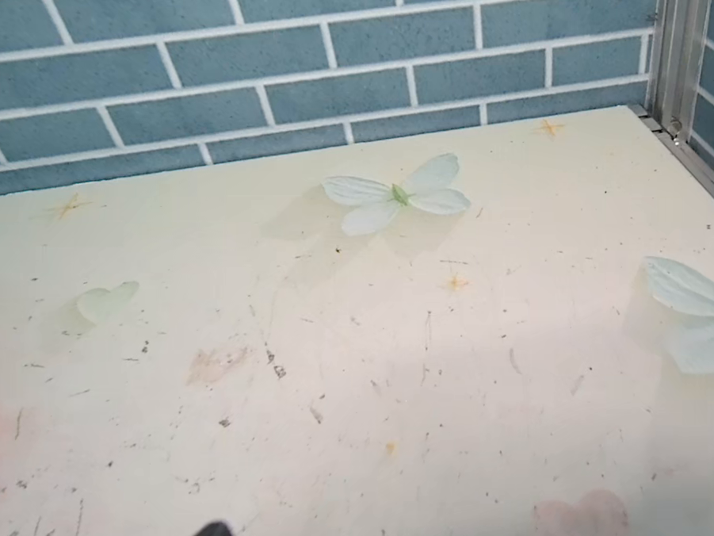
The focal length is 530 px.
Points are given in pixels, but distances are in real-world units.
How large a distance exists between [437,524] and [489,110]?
0.37 metres

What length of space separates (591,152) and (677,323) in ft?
0.58

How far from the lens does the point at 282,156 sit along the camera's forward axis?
0.48 meters

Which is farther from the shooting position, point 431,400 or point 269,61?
point 269,61

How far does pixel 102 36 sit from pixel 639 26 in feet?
1.46

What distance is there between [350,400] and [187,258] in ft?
0.56

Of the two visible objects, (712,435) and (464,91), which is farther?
(464,91)

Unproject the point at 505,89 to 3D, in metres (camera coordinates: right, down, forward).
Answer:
(0.138, -0.155, 0.473)

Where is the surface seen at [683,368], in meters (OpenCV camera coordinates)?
(0.155, 0.046, 0.230)

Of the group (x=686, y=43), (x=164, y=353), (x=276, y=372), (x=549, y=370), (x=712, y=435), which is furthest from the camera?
(x=686, y=43)

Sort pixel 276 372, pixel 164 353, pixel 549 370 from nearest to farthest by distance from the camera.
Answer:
pixel 549 370, pixel 276 372, pixel 164 353

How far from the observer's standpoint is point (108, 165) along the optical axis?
1.749ft

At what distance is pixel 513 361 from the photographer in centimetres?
25.9

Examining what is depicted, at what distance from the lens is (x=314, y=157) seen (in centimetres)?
46.4

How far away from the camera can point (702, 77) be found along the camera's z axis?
0.41 m

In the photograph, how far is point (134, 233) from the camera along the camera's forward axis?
425 mm

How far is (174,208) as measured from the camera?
0.44 meters

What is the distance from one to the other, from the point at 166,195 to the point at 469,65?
267mm

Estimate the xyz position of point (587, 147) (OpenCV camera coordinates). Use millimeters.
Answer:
(183, -89, 394)

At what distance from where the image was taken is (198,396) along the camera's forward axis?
29.4 centimetres

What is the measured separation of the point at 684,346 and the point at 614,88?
0.31m

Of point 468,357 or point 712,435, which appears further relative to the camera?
point 468,357

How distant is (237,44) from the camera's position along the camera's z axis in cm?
46.4
